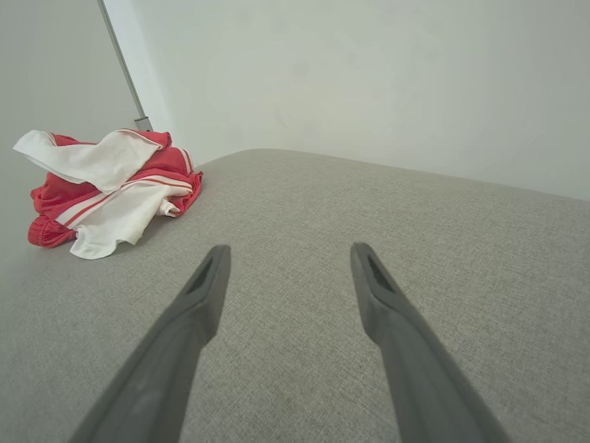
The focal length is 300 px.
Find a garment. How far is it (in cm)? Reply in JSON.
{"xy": [88, 214], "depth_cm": 32.2}
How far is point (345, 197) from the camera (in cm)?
29.4
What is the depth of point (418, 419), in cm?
6.0
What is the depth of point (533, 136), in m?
0.420
